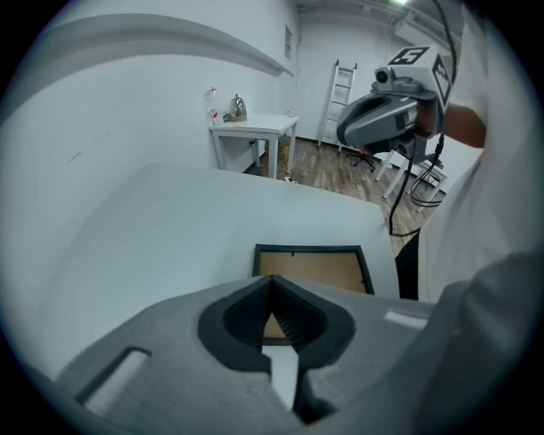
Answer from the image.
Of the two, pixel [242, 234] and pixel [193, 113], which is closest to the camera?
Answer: Pixel [242, 234] is in front.
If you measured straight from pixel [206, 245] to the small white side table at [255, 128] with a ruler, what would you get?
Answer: Close to 840 mm.
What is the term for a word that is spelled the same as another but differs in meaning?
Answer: Such a word is called a homograph.
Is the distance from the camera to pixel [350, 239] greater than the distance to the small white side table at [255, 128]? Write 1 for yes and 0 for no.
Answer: 0
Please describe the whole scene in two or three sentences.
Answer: A wide-angle view looks past the jaws of a gripper toward a white tabletop bearing a rectangular frame with a dark border and a brown panel. At the right, a person in light clothing is beside a grey and white handheld device with a black-and-white marker and a cable. Behind them, the room has white walls, a wood-look floor, a white table holding a few items, and a ladder against the wall.
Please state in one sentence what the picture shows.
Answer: The picture shows a gripper above a white tabletop on which a black-edged rectangular frame lies, in a white-walled room where a person is holding another device.
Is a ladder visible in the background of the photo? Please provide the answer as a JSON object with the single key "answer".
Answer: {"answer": "yes"}
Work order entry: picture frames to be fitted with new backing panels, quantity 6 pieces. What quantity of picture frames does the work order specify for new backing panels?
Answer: 6 pieces
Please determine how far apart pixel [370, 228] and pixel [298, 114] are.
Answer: Best guess: 3120 mm.
